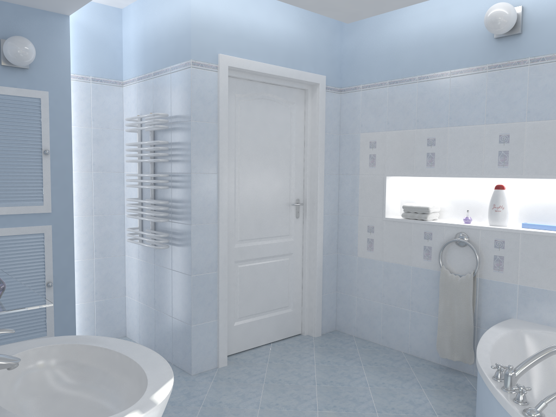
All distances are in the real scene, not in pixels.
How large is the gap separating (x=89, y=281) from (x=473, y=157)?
115 inches

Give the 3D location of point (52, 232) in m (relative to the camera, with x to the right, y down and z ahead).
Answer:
(-1.55, 0.17, 3.31)

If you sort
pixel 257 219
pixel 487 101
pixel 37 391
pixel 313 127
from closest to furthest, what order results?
1. pixel 37 391
2. pixel 487 101
3. pixel 257 219
4. pixel 313 127

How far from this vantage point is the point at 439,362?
3.42 m

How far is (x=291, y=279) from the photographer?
391 cm

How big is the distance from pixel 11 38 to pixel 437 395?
3374 mm

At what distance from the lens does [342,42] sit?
3952mm

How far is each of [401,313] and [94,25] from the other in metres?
3.16

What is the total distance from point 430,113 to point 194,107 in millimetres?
1638

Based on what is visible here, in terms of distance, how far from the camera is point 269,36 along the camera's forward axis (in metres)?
3.44

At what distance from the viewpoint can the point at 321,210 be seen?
390cm

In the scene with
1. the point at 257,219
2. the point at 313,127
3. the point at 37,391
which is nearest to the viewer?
the point at 37,391

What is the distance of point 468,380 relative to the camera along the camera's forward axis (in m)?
3.16

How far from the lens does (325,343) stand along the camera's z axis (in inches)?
150

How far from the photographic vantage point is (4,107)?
306cm

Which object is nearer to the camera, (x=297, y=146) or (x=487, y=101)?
(x=487, y=101)

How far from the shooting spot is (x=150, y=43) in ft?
11.2

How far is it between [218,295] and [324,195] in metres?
1.24

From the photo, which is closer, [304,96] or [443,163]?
[443,163]

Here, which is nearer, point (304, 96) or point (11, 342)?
point (11, 342)

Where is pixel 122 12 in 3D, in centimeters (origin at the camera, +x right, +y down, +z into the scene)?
(-121, -152, 374)

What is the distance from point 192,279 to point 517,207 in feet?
7.16

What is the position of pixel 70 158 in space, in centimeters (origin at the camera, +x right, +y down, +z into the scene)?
(-144, -35, 336)
